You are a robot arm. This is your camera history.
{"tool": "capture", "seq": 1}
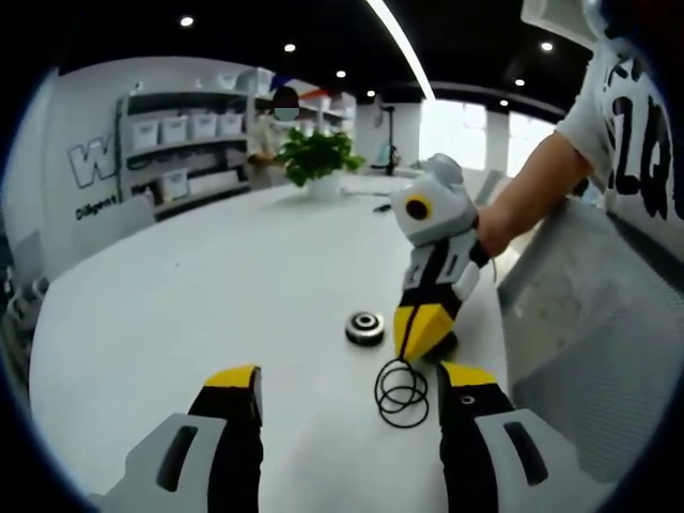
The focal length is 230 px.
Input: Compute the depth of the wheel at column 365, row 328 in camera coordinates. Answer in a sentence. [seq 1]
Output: The distance from the camera to the wheel at column 365, row 328 is 23.0 centimeters.
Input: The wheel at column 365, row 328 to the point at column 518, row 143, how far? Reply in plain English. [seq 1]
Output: Straight-line distance, the wheel at column 365, row 328 to the point at column 518, row 143: 538.4 centimeters.
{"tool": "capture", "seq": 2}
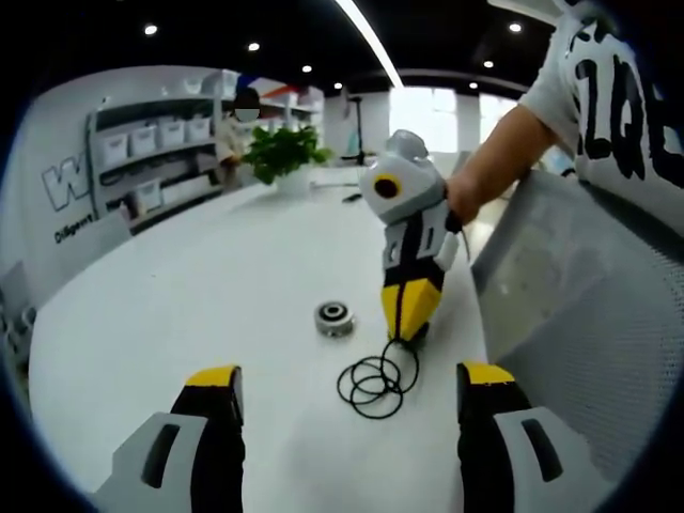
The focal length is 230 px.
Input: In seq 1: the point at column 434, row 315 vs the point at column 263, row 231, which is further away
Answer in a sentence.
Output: Ranking the point at column 434, row 315 and the point at column 263, row 231 by depth, the farther comes out as the point at column 263, row 231.
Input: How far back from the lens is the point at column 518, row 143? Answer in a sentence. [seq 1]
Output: The camera depth at the point at column 518, row 143 is 327.2 centimeters.
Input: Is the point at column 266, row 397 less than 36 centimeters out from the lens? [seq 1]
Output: Yes
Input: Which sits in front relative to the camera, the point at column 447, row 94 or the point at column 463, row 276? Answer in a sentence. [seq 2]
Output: For the point at column 447, row 94 versus the point at column 463, row 276, closer to the camera is the point at column 463, row 276.
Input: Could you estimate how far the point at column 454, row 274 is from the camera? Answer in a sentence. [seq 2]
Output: Looking through the camera, the point at column 454, row 274 is about 32.2 centimeters away.
